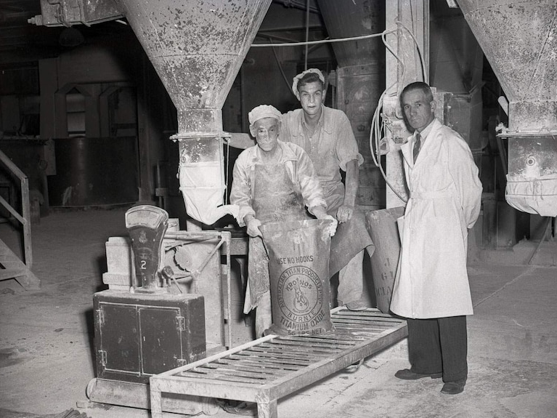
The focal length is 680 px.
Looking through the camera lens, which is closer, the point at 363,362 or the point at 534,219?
the point at 363,362

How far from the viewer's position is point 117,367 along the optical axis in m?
4.17

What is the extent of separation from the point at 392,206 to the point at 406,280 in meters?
0.97

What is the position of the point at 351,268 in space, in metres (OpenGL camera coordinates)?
(0.53, -0.44, -5.01)

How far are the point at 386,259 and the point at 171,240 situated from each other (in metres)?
1.52

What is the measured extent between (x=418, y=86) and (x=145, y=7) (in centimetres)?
187

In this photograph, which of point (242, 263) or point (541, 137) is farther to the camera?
point (242, 263)

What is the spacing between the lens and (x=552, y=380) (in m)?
4.49

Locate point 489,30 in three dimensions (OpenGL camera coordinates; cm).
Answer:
(137, 116, -440)

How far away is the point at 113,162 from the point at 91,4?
429 inches

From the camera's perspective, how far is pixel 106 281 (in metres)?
5.31

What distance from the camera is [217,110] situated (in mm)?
4645

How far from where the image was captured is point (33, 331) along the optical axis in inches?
243

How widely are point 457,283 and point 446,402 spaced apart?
0.74m

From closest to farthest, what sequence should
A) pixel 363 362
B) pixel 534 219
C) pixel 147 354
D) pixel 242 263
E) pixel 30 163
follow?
pixel 147 354
pixel 363 362
pixel 242 263
pixel 534 219
pixel 30 163

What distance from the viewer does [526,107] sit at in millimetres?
4431

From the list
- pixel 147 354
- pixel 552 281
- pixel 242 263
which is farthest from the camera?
pixel 552 281

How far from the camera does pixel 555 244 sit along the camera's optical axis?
28.2ft

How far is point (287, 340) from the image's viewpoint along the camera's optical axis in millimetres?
4156

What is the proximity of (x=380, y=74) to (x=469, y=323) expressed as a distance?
3.50 m

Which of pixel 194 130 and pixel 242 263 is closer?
pixel 194 130

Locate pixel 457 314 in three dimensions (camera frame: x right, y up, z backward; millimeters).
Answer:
(1075, -634, -4082)

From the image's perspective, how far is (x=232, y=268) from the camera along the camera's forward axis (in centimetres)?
874
